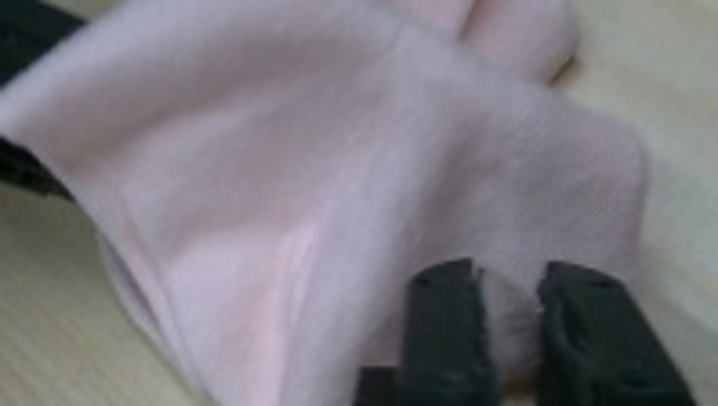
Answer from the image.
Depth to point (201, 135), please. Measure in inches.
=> 4.4 inches
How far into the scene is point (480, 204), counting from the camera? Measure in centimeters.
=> 8.9 centimeters
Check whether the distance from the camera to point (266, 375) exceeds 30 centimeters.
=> no
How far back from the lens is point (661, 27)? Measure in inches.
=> 5.1 inches
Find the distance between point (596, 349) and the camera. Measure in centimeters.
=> 7.3 centimeters
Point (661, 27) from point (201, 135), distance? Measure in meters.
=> 0.077 meters
